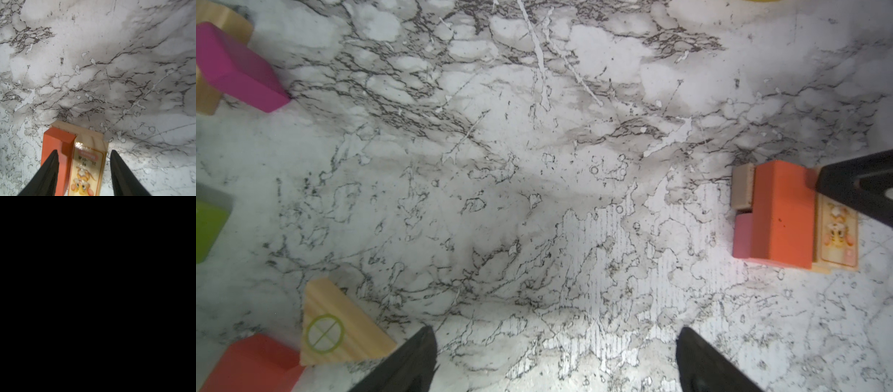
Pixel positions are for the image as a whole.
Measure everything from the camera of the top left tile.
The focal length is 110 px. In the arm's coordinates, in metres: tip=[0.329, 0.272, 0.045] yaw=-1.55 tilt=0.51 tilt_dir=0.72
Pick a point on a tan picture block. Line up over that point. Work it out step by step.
Tan picture block: pixel (88, 169)
Spot straight below the gripper: (84, 156)
Gap right in the image ≈ 0.004 m
Gap up in the image ≈ -0.011 m
Image right, in the arm's axes = (cos(yaw), sin(yaw)) = (cos(-1.55), sin(-1.55)) = (0.021, -1.000)
Image up, in the arm's axes = (-sin(yaw), cos(yaw)) = (1.000, 0.021)
Move = gap right * image right + gap up * image up = 0.004 * (0.021, -1.000) + (-0.011) * (1.000, 0.021) = (-0.011, -0.004) m
New position = tip + move = (0.329, 0.272) + (-0.011, -0.004) = (0.318, 0.268) m
Distance to move = sqrt((-0.011)^2 + (-0.004)^2) = 0.012 m
Lined up before moving (within 0.02 m)? 0.012 < 0.02, so yes
